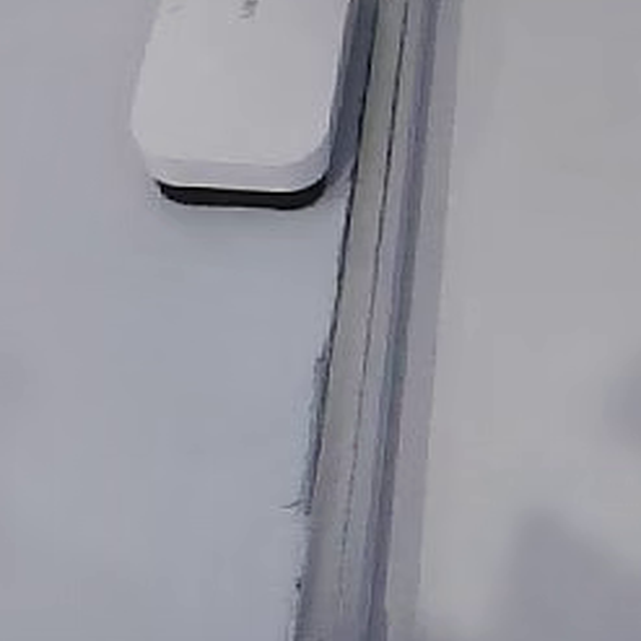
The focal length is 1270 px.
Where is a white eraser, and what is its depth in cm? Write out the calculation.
Location: (247, 48)
Endpoints: (149, 40), (343, 71)
Apparent span = √((343 − 149)² + (71 − 40)²) = 196 px
True span ≈ 6.4 cm
Distance = focal length × true span ÷ apparent span = 1270 × 6.4 ÷ 196 = 41.5 cm
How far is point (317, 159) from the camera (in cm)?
39.0
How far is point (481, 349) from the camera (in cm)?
38.5
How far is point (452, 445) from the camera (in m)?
0.366
